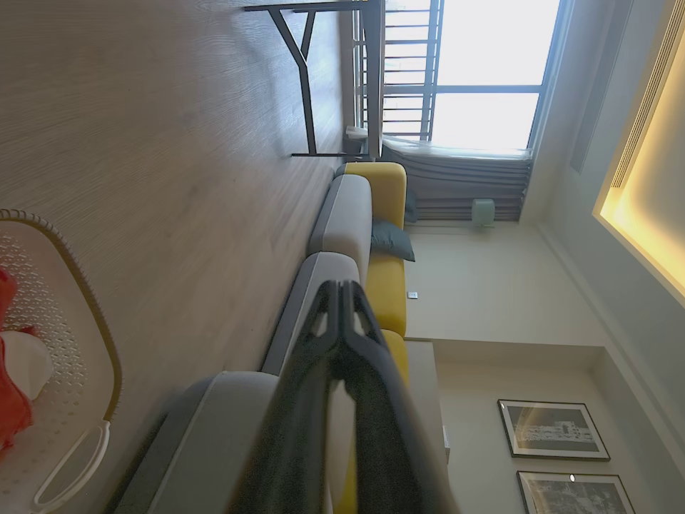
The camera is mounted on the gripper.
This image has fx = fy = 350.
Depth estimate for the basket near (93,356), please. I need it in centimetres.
approximately 46.3 centimetres

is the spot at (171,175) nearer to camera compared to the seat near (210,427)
no

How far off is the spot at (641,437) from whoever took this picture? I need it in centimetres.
approximately 216.1 centimetres

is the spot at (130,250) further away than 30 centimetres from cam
yes

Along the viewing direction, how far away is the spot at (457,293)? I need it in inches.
approximately 123.1 inches

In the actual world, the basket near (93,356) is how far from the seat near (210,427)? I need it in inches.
approximately 12.8 inches

